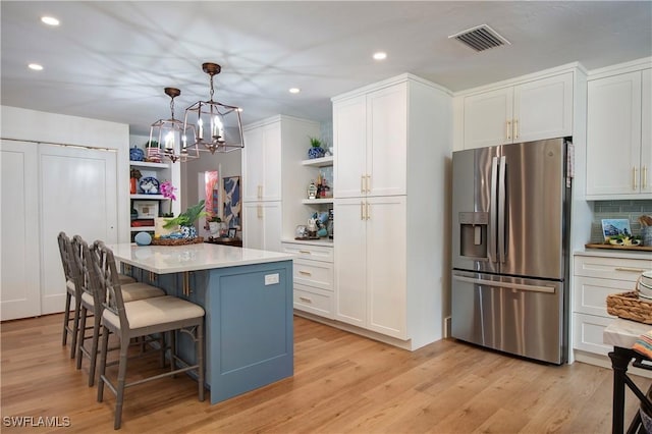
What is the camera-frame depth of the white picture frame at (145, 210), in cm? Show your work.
Edge pixels: (132, 207), (159, 207)
True size parallel to the image plane ≈ 38.3 cm
Size in the image = 159 - 132 = 27 px
Focal length ≈ 380 px
Depth = focal length × true size / size in the image = 380 × 38.3 / 27 = 539.0 cm
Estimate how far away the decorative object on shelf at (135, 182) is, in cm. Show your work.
Edge pixels: (135, 168), (135, 193)
True size parallel to the image plane ≈ 34.8 cm
Size in the image = 193 - 168 = 25 px
Depth = focal length × true size / size in the image = 380 × 34.8 / 25 = 529.0 cm
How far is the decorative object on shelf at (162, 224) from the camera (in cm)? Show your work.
Edge pixels: (154, 227), (179, 227)
True size parallel to the image plane ≈ 23.9 cm
Size in the image = 179 - 154 = 25 px
Depth = focal length × true size / size in the image = 380 × 23.9 / 25 = 363.3 cm
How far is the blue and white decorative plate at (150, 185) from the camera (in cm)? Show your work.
Edge pixels: (138, 185), (159, 185)
True size parallel to the image plane ≈ 30.4 cm
Size in the image = 159 - 138 = 21 px
Depth = focal length × true size / size in the image = 380 × 30.4 / 21 = 550.1 cm
